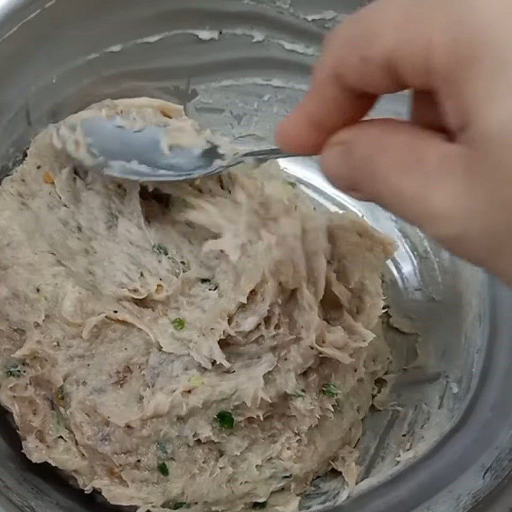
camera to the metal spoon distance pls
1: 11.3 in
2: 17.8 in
2
